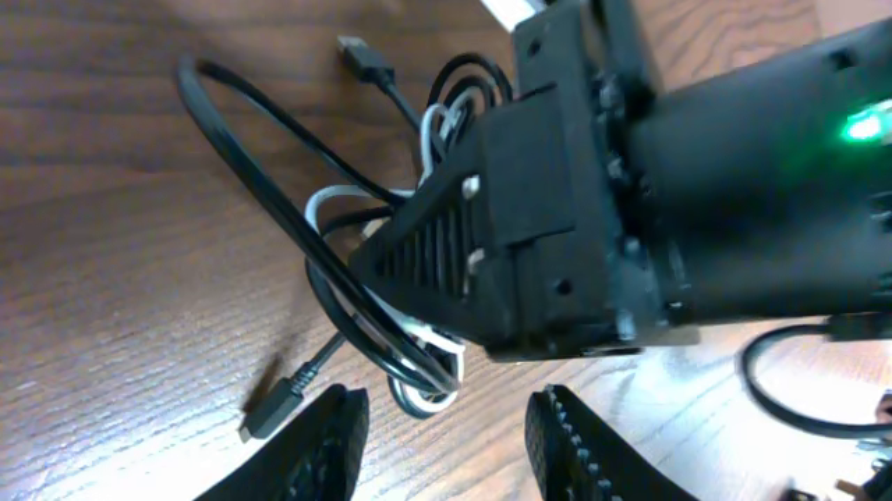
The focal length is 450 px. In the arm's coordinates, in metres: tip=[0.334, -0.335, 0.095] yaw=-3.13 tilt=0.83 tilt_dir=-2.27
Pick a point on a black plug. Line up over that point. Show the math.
Black plug: at (273, 409)
Spot straight below the gripper: (297, 365)
Gap right in the picture: about -0.009 m
Gap up in the picture: about -0.016 m
Picture right, in the arm's axes = (cos(yaw), sin(yaw)) = (cos(-3.13), sin(-3.13)) = (-1.000, -0.012)
Picture up, in the arm's axes = (-sin(yaw), cos(yaw)) = (0.012, -1.000)
Move = gap right * picture right + gap up * picture up = -0.009 * (-1.000, -0.012) + (-0.016) * (0.012, -1.000) = (0.009, 0.016) m
Goal = tip + move = (0.334, -0.335) + (0.009, 0.016) = (0.343, -0.319) m
Length of the move = sqrt(0.009^2 + 0.016^2) = 0.018 m
Lined up before moving (within 0.02 m)? 0.018 < 0.02, so yes
